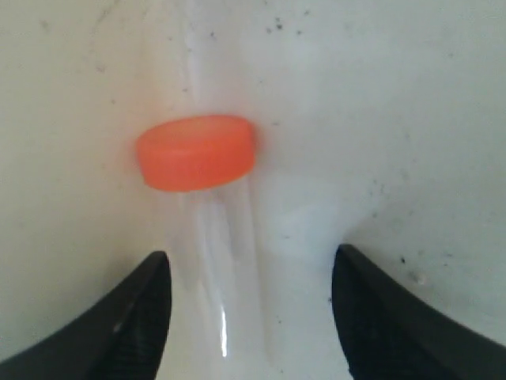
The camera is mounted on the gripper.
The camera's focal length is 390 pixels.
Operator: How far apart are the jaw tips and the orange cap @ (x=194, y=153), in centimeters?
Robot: Roughly 4.5 centimeters.
